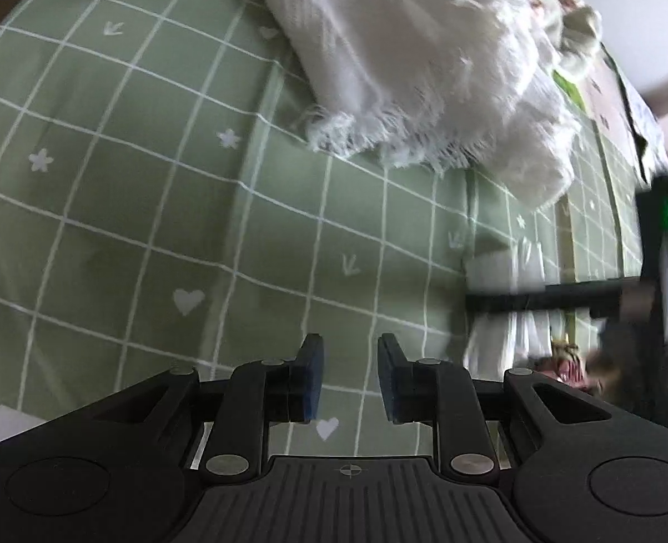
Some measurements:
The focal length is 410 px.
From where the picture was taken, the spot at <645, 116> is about 97.8 centimeters away.
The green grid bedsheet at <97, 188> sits 18.4 centimeters from the camera.
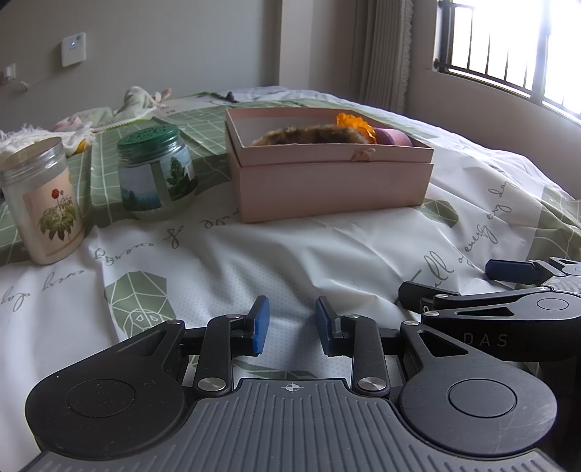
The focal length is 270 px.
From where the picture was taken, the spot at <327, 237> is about 20.8 centimeters away.
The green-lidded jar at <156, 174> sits 21.4 centimeters from the camera.
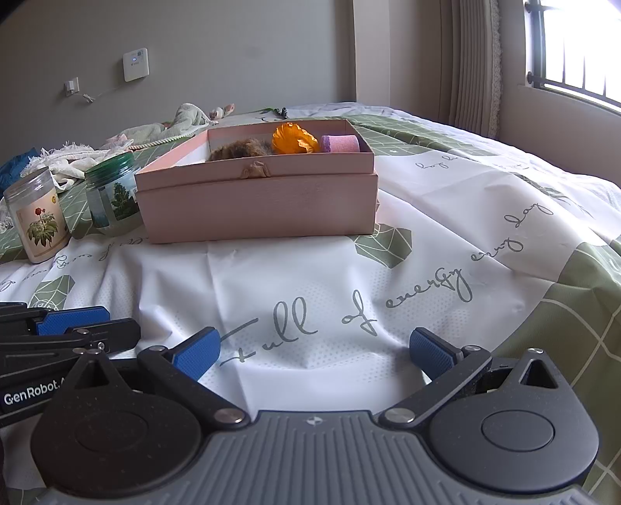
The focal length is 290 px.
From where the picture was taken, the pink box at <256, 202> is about 21.1 centimeters away.
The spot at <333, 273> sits 18.0 centimeters from the camera.
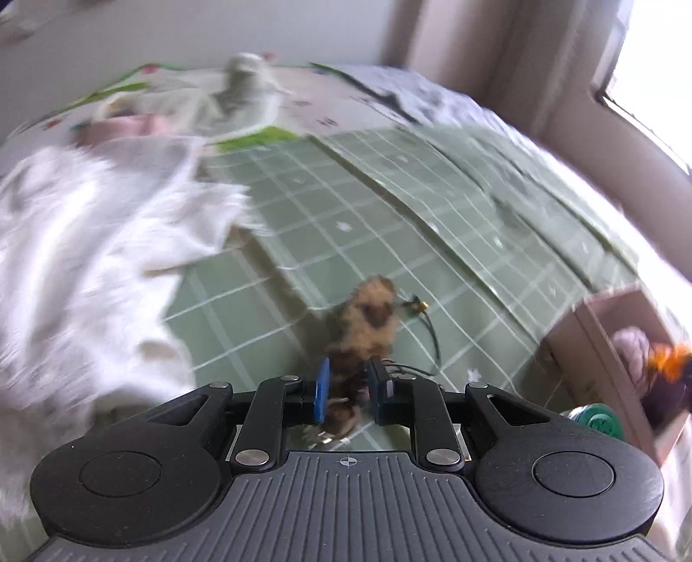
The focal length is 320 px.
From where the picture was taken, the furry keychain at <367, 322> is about 23.5 centimeters away.
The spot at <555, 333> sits 28.9 centimeters from the camera.
